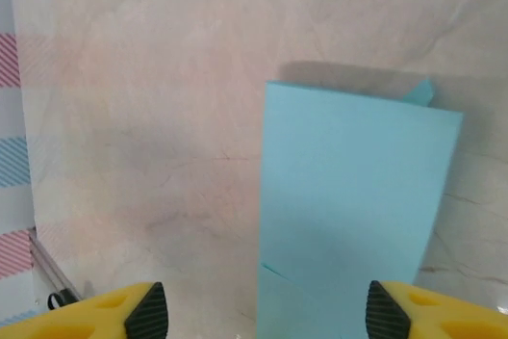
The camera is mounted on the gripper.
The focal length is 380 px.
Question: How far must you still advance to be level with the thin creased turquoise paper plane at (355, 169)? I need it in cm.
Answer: 6.5 centimetres

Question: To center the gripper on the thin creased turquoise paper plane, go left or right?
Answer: Right

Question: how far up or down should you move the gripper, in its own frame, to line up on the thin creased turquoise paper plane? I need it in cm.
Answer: 0.2 centimetres up

